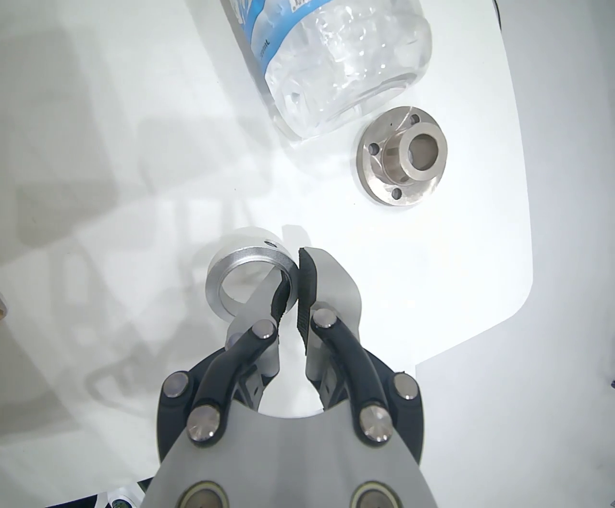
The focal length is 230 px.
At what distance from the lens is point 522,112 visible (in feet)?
2.46

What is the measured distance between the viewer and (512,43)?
695 mm

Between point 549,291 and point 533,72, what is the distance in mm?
858

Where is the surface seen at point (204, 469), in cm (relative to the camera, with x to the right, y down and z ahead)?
(-2.3, 5.1, 5.5)

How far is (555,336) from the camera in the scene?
96.8cm

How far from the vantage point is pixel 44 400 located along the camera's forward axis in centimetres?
16.6

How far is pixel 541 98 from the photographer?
0.75 m

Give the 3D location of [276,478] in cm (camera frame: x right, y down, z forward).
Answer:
(-0.5, 5.2, 5.3)

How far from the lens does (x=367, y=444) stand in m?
0.06

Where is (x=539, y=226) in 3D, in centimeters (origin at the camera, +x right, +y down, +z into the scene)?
(93.9, -11.9, 85.3)

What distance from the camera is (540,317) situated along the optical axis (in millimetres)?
929

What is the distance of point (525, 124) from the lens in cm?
76.1

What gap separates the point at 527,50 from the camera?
709 millimetres
